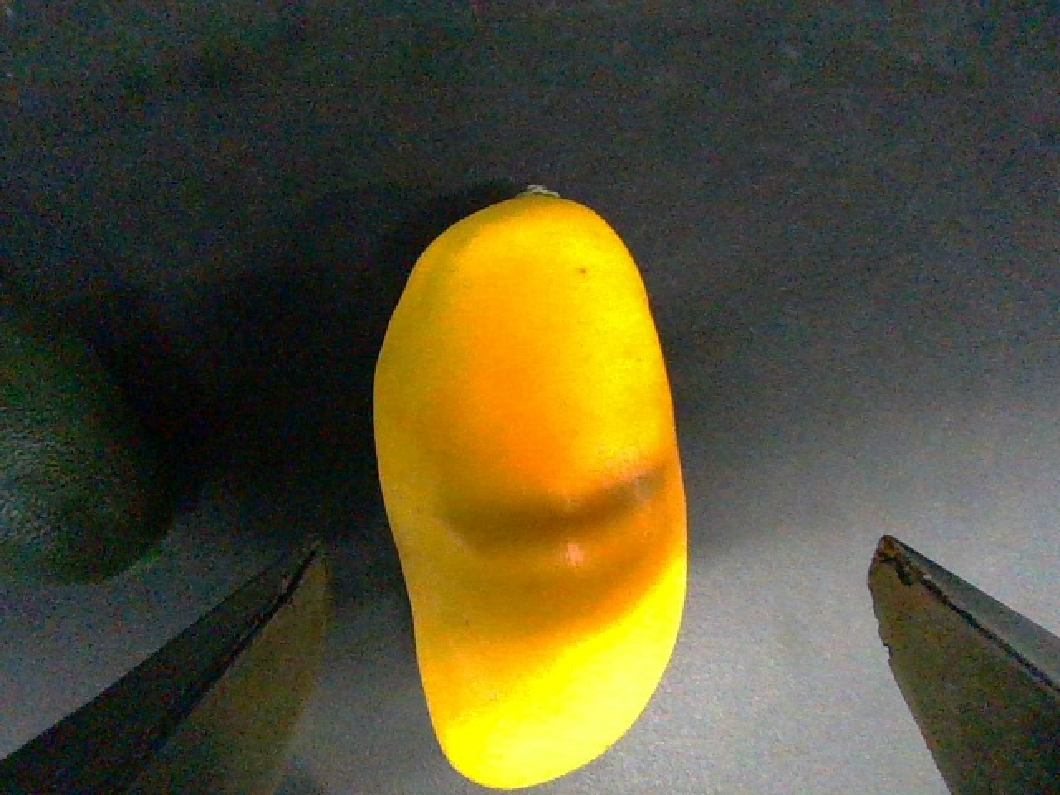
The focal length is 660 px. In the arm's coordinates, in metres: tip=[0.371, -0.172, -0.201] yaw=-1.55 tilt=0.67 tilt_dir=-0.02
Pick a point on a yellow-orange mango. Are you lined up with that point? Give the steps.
Yellow-orange mango: pixel (530, 499)
Spot straight below the gripper: (575, 548)
Offset right in the picture ≈ -0.008 m
Offset up in the picture ≈ 0.008 m
Picture right, in the arm's axes = (cos(yaw), sin(yaw)) = (cos(-1.55), sin(-1.55)) = (0.021, -1.000)
Picture up, in the arm's axes = (-sin(yaw), cos(yaw)) = (1.000, 0.021)
Move = offset right * picture right + offset up * picture up = -0.008 * (0.021, -1.000) + 0.008 * (1.000, 0.021) = (0.008, 0.008) m
Goal = tip + move = (0.371, -0.172) + (0.008, 0.008) = (0.379, -0.164) m
Distance to move = sqrt(0.008^2 + 0.008^2) = 0.011 m
Lined up (within 0.02 m)? 0.011 < 0.02, so yes
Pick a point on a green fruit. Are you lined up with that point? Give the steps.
Green fruit: pixel (58, 449)
Spot straight below the gripper: (575, 548)
Offset right in the picture ≈ -0.095 m
Offset up in the picture ≈ 0.015 m
Picture right, in the arm's axes = (cos(yaw), sin(yaw)) = (cos(-1.55), sin(-1.55)) = (0.021, -1.000)
Picture up, in the arm's axes = (-sin(yaw), cos(yaw)) = (1.000, 0.021)
Move = offset right * picture right + offset up * picture up = -0.095 * (0.021, -1.000) + 0.015 * (1.000, 0.021) = (0.013, 0.095) m
Goal = tip + move = (0.371, -0.172) + (0.013, 0.095) = (0.384, -0.077) m
Distance to move = sqrt(0.013^2 + 0.095^2) = 0.096 m
Lined up (within 0.02 m)? 0.096 >= 0.02, so no
